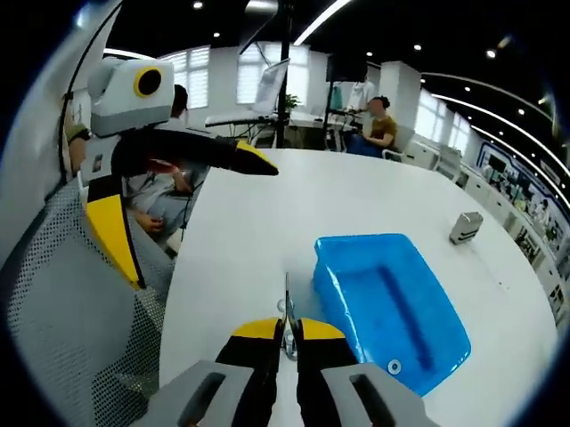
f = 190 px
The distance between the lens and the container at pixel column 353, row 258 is 7.9 inches.
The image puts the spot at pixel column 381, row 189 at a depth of 17.2 inches.
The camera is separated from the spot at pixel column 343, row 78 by 51.5 inches.
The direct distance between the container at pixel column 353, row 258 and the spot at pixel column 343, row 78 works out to 73.5 inches.
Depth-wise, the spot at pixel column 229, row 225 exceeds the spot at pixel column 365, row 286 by 2.8 inches.
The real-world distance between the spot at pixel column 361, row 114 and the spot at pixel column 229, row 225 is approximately 89.6 inches.
